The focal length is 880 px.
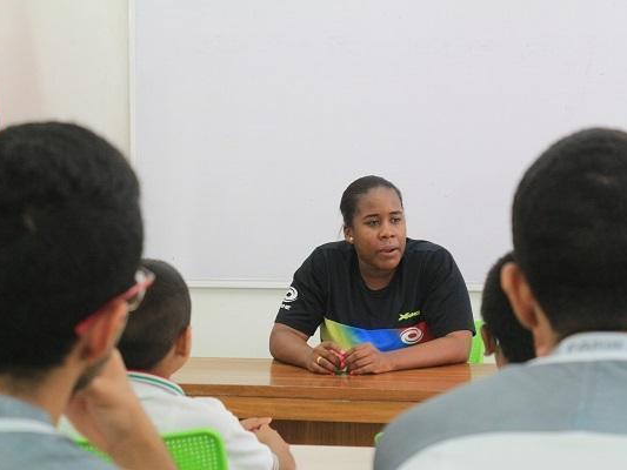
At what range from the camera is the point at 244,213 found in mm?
4628

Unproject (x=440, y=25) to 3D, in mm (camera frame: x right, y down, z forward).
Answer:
(643, -1063, 4466)

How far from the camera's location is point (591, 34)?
4388 mm

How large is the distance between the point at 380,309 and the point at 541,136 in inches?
62.5

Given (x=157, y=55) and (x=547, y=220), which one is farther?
(x=157, y=55)

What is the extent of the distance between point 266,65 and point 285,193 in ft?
2.20

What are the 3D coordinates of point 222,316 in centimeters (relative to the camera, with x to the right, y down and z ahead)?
(-48, 44, 473)

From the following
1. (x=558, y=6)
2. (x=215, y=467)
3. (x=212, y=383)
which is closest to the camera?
(x=215, y=467)

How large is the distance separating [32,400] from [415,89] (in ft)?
12.3

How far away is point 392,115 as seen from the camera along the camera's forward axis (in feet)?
14.8

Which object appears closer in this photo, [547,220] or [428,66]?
[547,220]

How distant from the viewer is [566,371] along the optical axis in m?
0.89

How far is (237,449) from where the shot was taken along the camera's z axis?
1.69m

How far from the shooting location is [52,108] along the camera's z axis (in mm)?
4829

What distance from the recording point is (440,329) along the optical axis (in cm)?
329

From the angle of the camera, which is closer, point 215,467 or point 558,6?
point 215,467

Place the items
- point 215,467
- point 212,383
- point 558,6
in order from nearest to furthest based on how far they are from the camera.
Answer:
point 215,467, point 212,383, point 558,6

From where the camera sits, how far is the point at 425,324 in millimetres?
3374

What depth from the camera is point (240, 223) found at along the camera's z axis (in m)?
4.63

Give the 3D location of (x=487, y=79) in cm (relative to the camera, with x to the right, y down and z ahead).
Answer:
(88, -79, 445)

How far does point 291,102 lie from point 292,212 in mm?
566

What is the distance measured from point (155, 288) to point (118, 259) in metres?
0.90

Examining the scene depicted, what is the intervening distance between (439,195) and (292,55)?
1.05m
